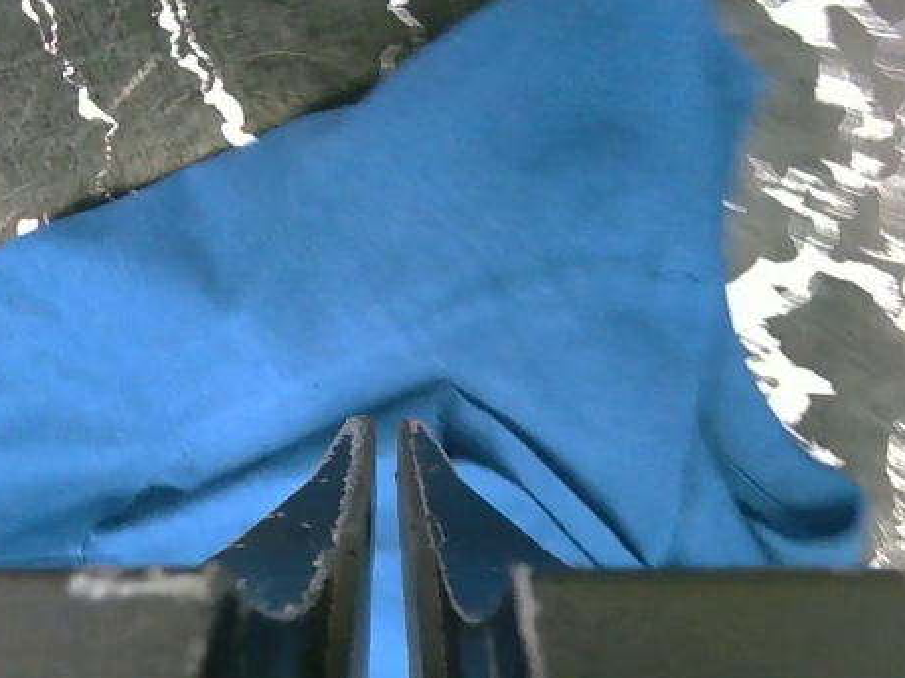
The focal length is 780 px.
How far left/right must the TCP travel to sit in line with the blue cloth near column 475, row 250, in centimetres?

2.3 centimetres right

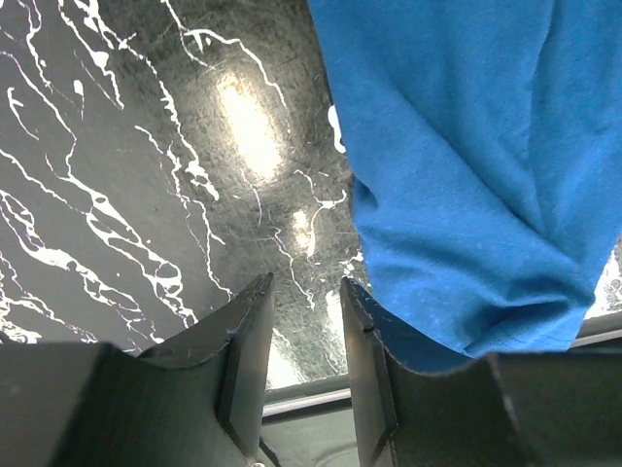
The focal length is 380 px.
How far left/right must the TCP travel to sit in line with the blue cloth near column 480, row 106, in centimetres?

8.0 centimetres right

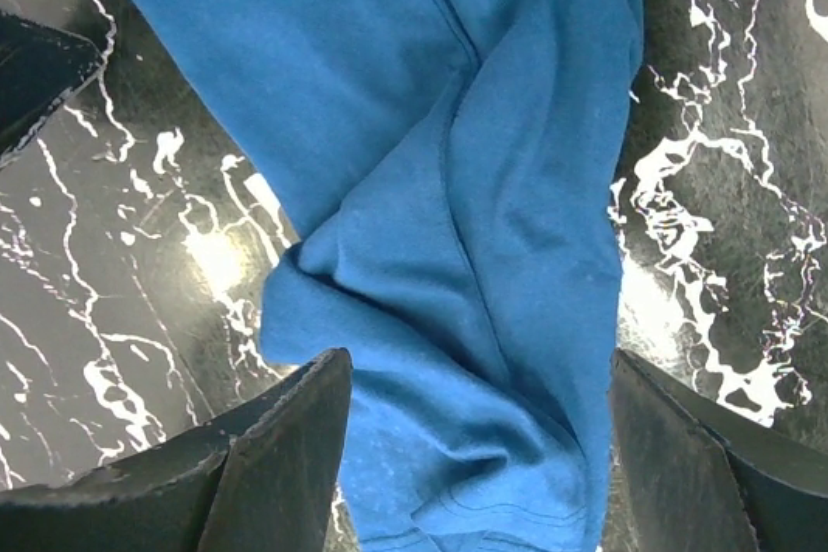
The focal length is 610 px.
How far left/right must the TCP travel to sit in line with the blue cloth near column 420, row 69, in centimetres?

2.2 centimetres left

